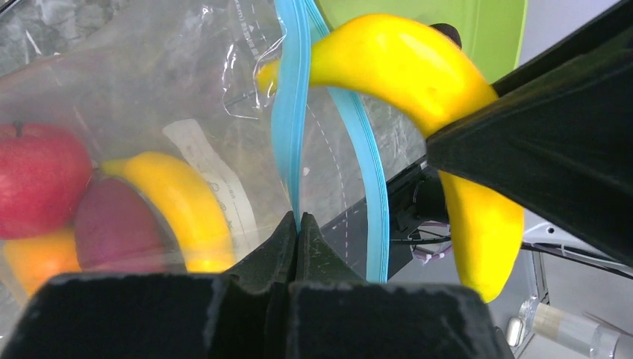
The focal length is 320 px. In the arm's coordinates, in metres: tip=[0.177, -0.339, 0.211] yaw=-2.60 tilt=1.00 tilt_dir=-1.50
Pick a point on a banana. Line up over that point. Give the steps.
Banana: pixel (385, 56)
Going straight down, the gripper lands at: (192, 190)
Gap right in the image ≈ 0.006 m
Gap up in the image ≈ 0.063 m
Image right, in the arm's axes = (cos(yaw), sin(yaw)) = (cos(-2.60), sin(-2.60)) = (-0.857, -0.516)
Image up, in the arm's axes = (-sin(yaw), cos(yaw)) = (0.516, -0.857)
Move = gap right × image right + gap up × image up = 0.006 × (-0.857, -0.516) + 0.063 × (0.516, -0.857) = (0.027, -0.057) m
New position = tip + move = (0.177, -0.339) + (0.027, -0.057) = (0.204, -0.396) m
Distance to move = √(0.027² + (-0.057)²) = 0.063 m
Lined up already (within 0.02 m)? 0.063 ≥ 0.02, so no
